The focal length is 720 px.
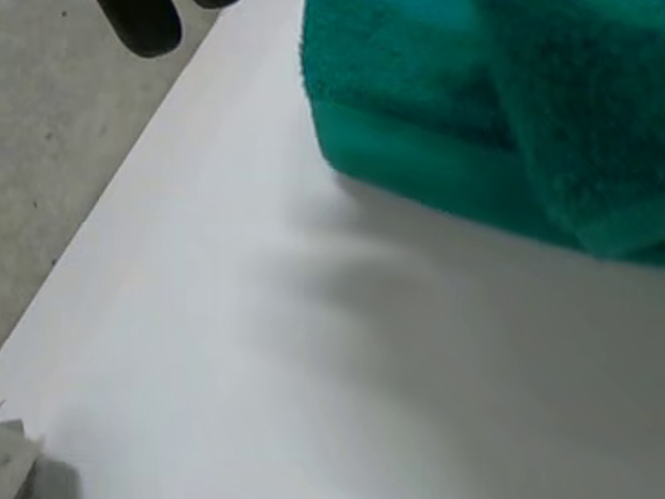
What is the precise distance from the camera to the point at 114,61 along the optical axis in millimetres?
537

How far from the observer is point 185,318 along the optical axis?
28.2cm

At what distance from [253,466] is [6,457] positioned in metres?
0.12

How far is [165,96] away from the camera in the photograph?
55.0 centimetres

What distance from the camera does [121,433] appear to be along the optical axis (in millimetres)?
272

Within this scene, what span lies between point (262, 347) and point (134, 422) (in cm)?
6.5

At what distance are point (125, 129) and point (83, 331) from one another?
7.96 inches

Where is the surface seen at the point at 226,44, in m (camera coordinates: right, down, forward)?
(-0.072, -0.141, 0.498)

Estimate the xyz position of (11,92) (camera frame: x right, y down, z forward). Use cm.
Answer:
(-21.3, -10.6, 50.4)

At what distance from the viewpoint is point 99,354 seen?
321 millimetres

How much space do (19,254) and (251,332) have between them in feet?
1.07

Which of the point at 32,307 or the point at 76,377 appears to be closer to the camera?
the point at 76,377

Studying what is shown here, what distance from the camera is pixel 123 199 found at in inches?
18.97

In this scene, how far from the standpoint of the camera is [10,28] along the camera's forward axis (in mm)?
500

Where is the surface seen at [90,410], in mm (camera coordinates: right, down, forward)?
(-93, 62, 299)

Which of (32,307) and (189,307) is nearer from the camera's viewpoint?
(189,307)

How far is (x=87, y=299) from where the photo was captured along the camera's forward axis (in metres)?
0.42

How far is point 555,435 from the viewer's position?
0.512ft

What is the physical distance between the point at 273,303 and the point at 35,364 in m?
0.23

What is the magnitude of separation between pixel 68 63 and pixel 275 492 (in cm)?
41.7
